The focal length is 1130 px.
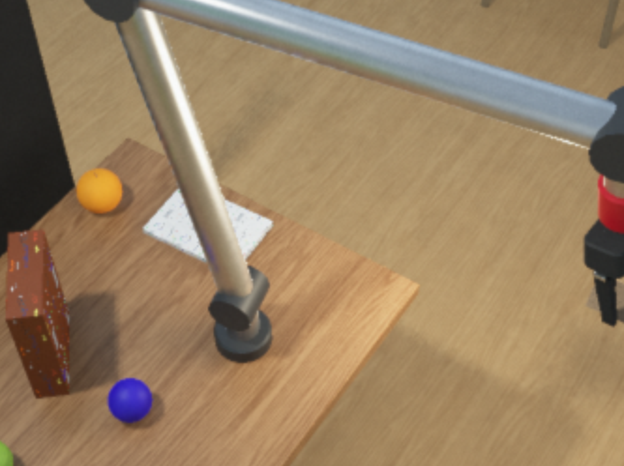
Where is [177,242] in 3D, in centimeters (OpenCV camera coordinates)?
(-22.9, 1.6, 191.2)

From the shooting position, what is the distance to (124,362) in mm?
1772

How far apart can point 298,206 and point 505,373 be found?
2.316 feet

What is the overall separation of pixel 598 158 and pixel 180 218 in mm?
940

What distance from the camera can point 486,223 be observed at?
114.58 inches

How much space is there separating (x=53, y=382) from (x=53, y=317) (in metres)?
0.111

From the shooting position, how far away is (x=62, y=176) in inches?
91.29

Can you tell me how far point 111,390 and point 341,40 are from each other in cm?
72.1

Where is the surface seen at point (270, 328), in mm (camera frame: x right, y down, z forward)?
(-65, 150, 1772)

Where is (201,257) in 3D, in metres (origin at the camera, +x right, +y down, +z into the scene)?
(-0.186, 0.041, 1.892)

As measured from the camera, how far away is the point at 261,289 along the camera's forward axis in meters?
1.696

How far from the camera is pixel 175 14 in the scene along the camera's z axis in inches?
49.86

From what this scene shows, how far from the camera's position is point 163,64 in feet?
4.465

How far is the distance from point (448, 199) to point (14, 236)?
5.030 ft

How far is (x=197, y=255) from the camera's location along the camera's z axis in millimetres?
1895

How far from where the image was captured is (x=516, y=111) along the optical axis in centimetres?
118.0

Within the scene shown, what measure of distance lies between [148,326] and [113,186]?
0.269 meters

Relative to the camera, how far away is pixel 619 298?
1358 mm
